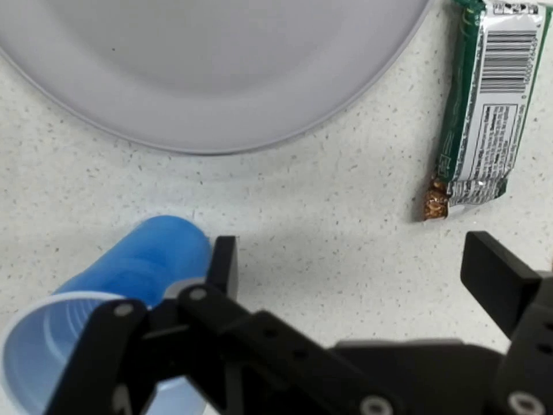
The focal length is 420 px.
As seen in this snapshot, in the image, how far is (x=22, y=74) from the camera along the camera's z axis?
9.06 inches

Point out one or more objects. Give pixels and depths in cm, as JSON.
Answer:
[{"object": "green-wrapped bar", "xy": [492, 110], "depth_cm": 23.5}, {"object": "grey plate", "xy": [203, 74], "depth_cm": 24.4}]

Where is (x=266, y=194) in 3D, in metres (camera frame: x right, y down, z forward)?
(-0.007, -0.009, 0.277)

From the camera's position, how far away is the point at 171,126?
250 mm

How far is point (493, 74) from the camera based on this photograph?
227mm

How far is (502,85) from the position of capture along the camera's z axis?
230 mm

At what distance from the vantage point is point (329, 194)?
278 millimetres

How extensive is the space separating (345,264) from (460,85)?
0.137 metres

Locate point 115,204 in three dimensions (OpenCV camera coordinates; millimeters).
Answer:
(-107, -2, 279)

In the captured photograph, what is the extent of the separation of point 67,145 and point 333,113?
0.547 feet

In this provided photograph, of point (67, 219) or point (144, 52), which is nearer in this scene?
point (144, 52)

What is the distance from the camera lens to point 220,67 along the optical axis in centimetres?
24.3

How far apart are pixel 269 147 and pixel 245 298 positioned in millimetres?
115

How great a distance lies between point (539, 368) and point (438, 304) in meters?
0.249

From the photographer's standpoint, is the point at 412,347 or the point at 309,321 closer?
the point at 412,347

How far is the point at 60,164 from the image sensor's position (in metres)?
0.268

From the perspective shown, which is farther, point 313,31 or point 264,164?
point 264,164

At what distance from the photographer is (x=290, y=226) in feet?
0.940
